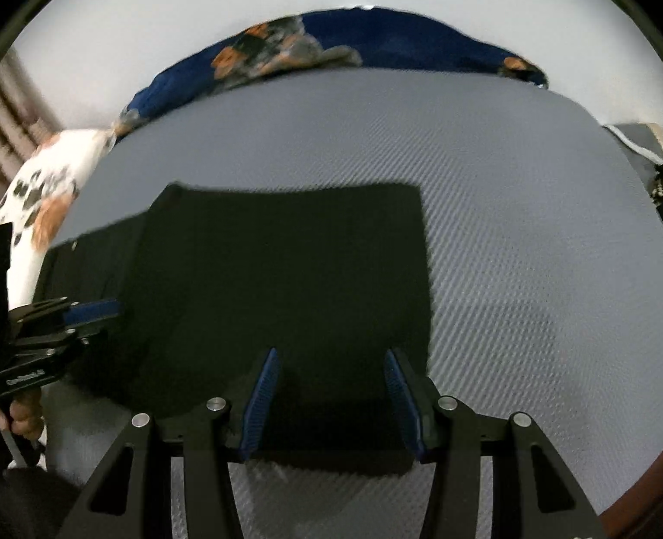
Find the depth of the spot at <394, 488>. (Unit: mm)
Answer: 117 mm
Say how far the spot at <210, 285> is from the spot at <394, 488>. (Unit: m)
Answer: 0.192 m
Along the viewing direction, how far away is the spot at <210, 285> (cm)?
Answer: 18.9 cm
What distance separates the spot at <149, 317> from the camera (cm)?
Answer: 18.7 cm
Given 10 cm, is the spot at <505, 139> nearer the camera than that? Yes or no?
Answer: No
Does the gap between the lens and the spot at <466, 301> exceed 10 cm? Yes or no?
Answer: Yes
